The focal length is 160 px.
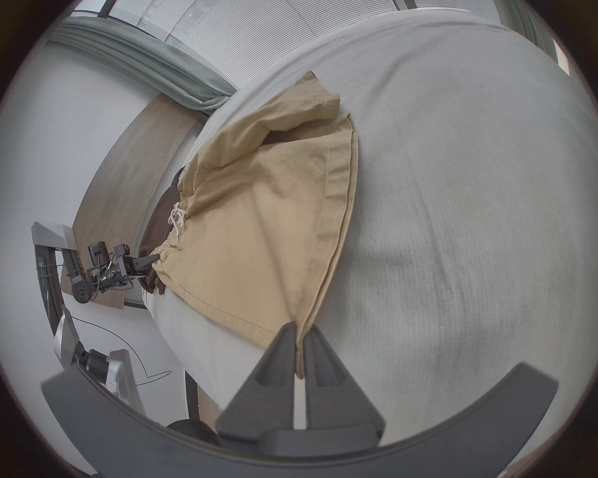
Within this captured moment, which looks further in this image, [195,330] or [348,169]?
[195,330]

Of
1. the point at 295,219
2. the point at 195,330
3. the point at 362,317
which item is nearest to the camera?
the point at 362,317

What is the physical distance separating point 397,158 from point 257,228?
0.152m

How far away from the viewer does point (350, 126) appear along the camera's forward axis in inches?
5.71

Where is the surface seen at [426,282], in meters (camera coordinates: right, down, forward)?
(0.078, 0.026, 0.080)

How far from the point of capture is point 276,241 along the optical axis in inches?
5.71

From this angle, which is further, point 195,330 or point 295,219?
point 195,330

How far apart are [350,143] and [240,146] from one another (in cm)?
14.9

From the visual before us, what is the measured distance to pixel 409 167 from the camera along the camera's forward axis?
0.105 m

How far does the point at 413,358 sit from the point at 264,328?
0.373ft

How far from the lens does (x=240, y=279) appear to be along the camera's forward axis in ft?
0.540

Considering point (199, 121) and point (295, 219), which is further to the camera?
point (199, 121)

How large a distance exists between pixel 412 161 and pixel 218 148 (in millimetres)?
244

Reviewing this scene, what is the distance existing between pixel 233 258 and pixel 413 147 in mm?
213

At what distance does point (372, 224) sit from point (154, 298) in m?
0.666

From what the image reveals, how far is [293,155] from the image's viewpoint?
15.2 cm

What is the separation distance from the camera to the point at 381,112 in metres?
0.133

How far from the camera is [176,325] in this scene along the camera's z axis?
0.855ft

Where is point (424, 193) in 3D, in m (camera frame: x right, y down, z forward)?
(0.089, -0.032, 0.094)

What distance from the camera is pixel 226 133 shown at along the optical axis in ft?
0.623

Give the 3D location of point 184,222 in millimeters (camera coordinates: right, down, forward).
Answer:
(-267, -40, 329)

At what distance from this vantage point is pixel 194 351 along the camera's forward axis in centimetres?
19.7

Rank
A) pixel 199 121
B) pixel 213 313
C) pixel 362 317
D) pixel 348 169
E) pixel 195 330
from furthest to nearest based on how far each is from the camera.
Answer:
pixel 199 121 → pixel 195 330 → pixel 213 313 → pixel 348 169 → pixel 362 317
